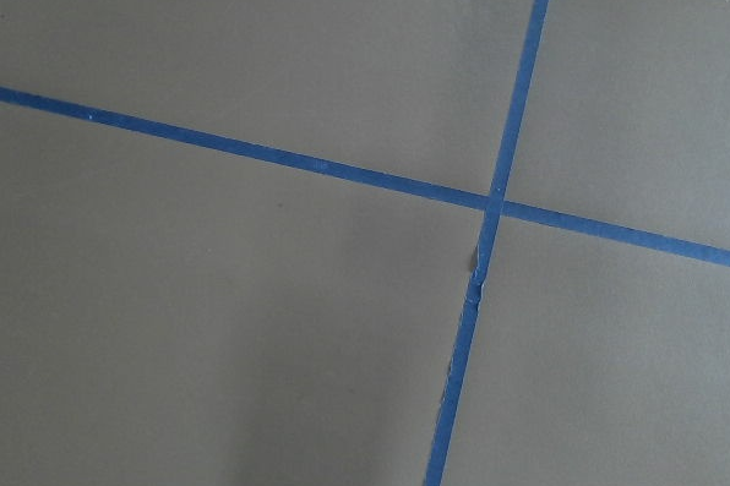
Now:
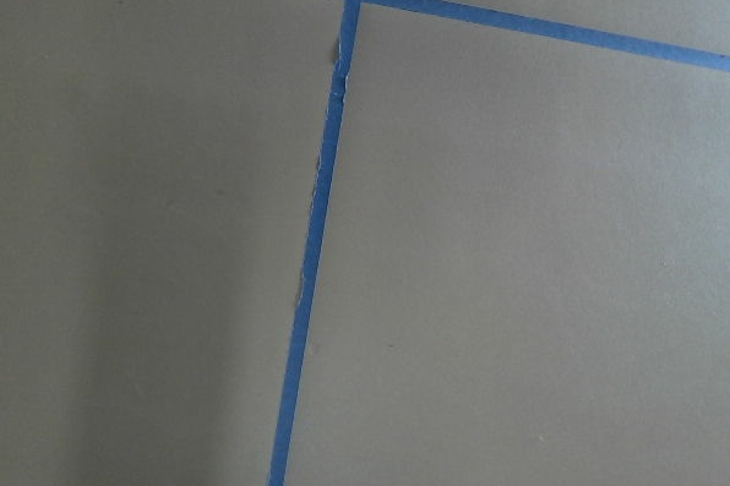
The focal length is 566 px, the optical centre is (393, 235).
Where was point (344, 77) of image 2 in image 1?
[480, 285]
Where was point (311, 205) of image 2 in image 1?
[439, 411]
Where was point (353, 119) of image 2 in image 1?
[486, 326]
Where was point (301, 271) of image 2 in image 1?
[424, 481]
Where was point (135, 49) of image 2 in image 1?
[287, 248]
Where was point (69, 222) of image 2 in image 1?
[203, 408]
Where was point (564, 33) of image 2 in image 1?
[705, 254]
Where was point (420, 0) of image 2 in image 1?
[558, 216]
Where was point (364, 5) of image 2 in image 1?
[503, 218]
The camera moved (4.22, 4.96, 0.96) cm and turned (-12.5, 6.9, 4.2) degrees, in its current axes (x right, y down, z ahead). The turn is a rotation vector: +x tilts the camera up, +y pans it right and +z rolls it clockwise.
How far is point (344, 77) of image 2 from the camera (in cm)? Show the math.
Same point in image 1: (480, 285)
Lens distortion: small
Corrected for the turn = (480, 285) rotated by (12.5, -6.9, -4.2) degrees = (410, 157)
Parallax in y = 157 − 77 = 80 px
Pixels from centre = 157 − 235 = -78 px
Depth = (focal length × move down − pixels from centre × move ahead) / parallax = (566 × 4.96 − (-78) × 0.96) / 80 = (2807.36 − (-74.88)) / 80 = 2882.24 / 80 = 36.0 cm
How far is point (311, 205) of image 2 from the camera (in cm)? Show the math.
Same point in image 1: (439, 411)
Lens distortion: small
Corrected for the turn = (439, 411) rotated by (12.5, -6.9, -4.2) degrees = (378, 281)
Parallax in y = 281 − 205 = 76 px
Pixels from centre = 281 − 235 = 46 px
Depth = (focal length × move down − pixels from centre × move ahead) / parallax = (566 × 4.96 − 46 × 0.96) / 76 = (2807.36 − 44.16) / 76 = 2763.2 / 76 = 36.4 cm
